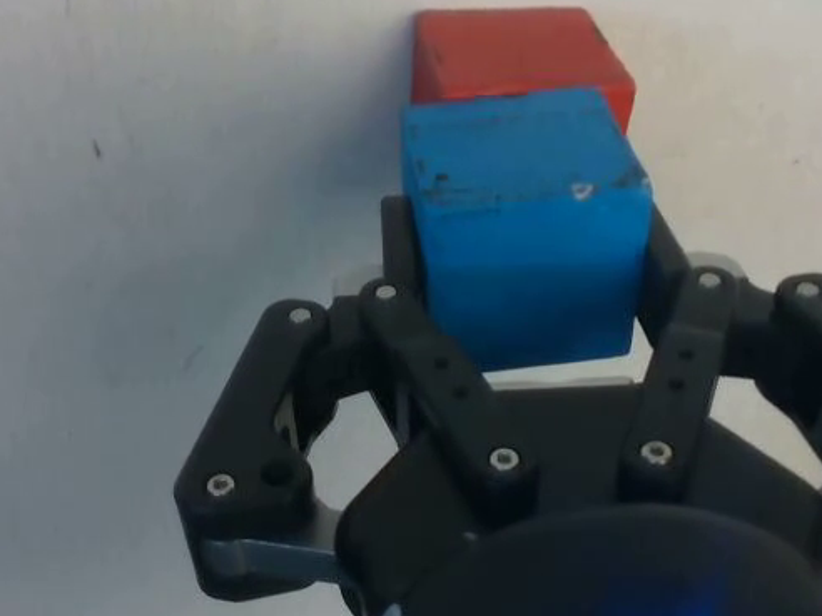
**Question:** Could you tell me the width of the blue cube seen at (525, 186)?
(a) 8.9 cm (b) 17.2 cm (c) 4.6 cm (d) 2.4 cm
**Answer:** (c) 4.6 cm

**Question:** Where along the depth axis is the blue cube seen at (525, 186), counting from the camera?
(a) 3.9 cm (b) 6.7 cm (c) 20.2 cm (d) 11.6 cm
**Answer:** (c) 20.2 cm

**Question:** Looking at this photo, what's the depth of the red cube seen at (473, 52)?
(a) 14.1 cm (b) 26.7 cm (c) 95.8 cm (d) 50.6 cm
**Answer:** (b) 26.7 cm

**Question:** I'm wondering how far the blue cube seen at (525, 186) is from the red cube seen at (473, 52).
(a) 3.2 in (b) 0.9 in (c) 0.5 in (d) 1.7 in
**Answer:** (a) 3.2 in

